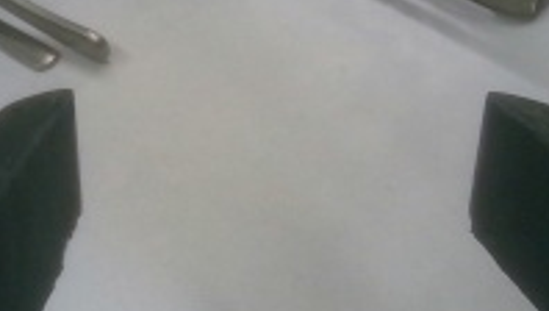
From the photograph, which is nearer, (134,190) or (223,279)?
(223,279)

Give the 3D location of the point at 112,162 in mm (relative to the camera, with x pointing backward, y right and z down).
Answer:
(-230, -63, 3)

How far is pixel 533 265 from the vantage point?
0.091 meters

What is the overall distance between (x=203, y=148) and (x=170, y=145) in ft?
0.044

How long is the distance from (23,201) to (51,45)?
0.724 feet

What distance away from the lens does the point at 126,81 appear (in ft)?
0.836

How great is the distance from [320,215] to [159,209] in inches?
2.24

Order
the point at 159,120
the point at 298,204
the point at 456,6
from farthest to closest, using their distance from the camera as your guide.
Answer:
the point at 456,6
the point at 159,120
the point at 298,204

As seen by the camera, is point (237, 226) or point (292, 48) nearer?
point (237, 226)

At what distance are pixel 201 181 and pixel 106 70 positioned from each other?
3.02 inches

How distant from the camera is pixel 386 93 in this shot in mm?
241

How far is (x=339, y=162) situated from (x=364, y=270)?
0.042 m

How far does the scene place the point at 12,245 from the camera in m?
0.071

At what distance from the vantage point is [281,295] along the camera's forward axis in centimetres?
19.6

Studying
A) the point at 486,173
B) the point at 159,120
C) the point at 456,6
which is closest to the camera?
the point at 486,173

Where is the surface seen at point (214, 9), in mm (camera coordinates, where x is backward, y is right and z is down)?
(-279, -28, -69)

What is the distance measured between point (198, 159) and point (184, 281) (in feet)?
0.159

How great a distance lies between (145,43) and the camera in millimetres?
269

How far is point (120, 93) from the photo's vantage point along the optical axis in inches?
9.91

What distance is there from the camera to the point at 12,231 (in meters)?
0.071

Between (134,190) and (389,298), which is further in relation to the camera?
(134,190)

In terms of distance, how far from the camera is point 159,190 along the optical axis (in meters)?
0.222

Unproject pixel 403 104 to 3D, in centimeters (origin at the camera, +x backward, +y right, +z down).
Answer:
(-23.7, 4.9, -2.0)
